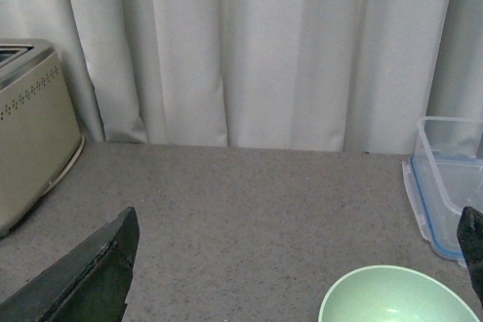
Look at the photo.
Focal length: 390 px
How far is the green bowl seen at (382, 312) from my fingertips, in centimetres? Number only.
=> 32.8
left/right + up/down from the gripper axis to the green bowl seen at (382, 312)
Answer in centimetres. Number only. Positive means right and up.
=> (11.0, -26.6)
